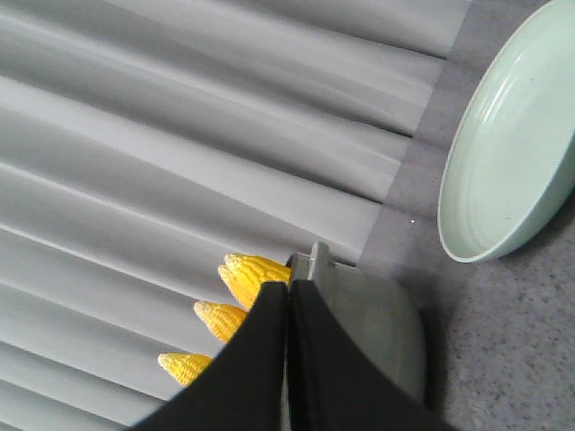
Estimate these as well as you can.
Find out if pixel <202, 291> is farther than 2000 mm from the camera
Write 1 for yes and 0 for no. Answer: 0
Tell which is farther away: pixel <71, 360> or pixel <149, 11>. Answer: pixel <71, 360>
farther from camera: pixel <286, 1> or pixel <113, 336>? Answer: pixel <113, 336>
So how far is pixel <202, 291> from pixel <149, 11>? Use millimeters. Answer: 530 mm
